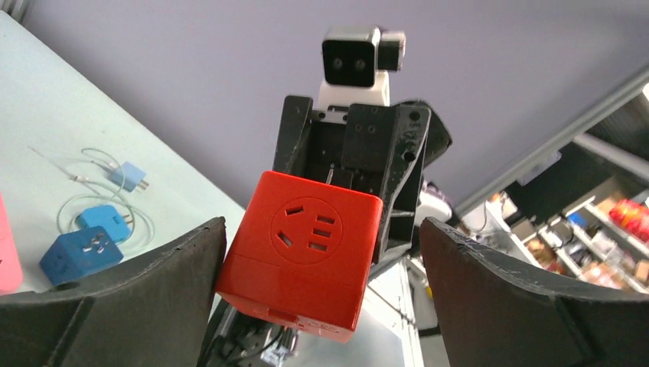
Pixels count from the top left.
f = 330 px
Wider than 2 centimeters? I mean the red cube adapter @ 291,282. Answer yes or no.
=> yes
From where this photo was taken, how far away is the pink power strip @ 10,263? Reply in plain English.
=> The camera is 37.8 centimeters from the pink power strip @ 10,263.
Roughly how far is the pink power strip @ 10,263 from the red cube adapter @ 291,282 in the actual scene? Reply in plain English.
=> Around 43.5 centimeters, point to point.
